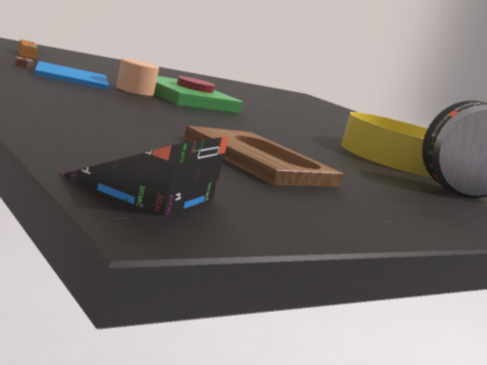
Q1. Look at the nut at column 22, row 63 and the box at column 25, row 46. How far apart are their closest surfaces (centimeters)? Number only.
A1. 7.0

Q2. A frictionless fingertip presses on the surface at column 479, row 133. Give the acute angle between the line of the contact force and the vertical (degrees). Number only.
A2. 90

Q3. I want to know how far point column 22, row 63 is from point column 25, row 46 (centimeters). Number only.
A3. 8.7

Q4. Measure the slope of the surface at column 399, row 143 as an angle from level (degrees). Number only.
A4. 90

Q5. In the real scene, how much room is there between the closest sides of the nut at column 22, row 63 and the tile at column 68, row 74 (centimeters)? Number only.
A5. 0.5

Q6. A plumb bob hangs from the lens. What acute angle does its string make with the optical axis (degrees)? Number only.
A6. 76

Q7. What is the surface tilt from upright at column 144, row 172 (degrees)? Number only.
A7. 0

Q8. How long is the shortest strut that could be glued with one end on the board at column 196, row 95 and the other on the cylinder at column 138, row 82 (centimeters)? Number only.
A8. 0.5

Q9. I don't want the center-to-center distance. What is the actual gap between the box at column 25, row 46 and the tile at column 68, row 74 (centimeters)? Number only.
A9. 5.0

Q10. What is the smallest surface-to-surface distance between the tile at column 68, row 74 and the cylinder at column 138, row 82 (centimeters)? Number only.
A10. 1.0

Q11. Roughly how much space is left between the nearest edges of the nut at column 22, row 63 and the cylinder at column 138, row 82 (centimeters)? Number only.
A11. 9.1

